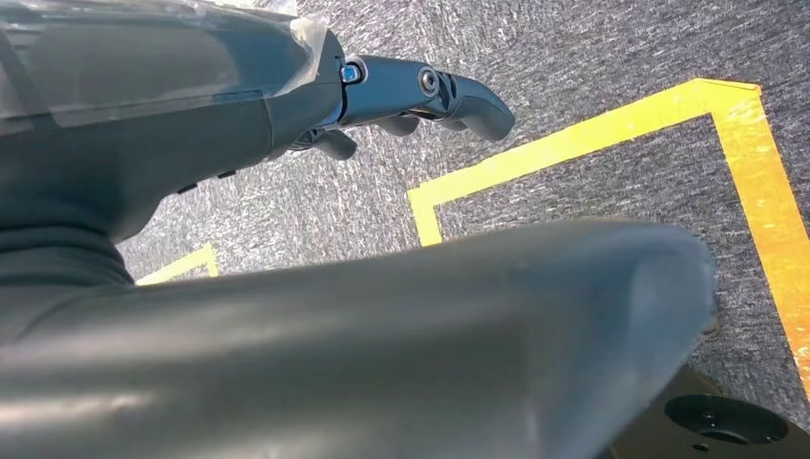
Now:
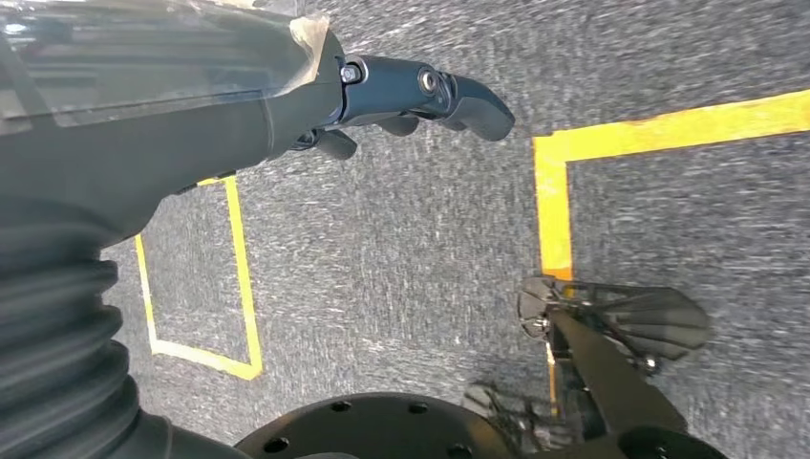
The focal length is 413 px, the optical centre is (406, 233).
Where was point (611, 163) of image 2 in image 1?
[636, 148]
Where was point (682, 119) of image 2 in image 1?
[703, 90]
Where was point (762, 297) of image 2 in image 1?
out of view
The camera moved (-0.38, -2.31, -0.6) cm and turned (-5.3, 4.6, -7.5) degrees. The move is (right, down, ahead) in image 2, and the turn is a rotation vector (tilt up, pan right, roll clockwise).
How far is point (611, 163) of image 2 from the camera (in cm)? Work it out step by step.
In image 1: (636, 148)
Lens distortion: small
Without the rotation = (636, 148) rotated by (5.3, -4.6, 7.5) degrees = (610, 140)
Disparity in y = 140 - 163 = -23 px
Pixels from centre = 140 - 233 = -93 px
Depth = (focal length · move down - pixels from centre · move ahead) / disparity = (413 · (-2.31) - (-93) · (-0.6)) / (-23) = (-954.03 - 55.8) / (-23) = -1009.83 / (-23) = 43.9 cm
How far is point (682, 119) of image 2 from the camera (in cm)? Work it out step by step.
In image 1: (703, 90)
Lens distortion: small
Without the rotation = (703, 90) rotated by (5.3, -4.6, 7.5) degrees = (681, 93)
Disparity in y = 93 - 119 = -26 px
Pixels from centre = 93 - 233 = -140 px
Depth = (focal length · move down - pixels from centre · move ahead) / disparity = (413 · (-2.31) - (-140) · (-0.6)) / (-26) = (-954.03 - 84) / (-26) = -1038.03 / (-26) = 39.9 cm
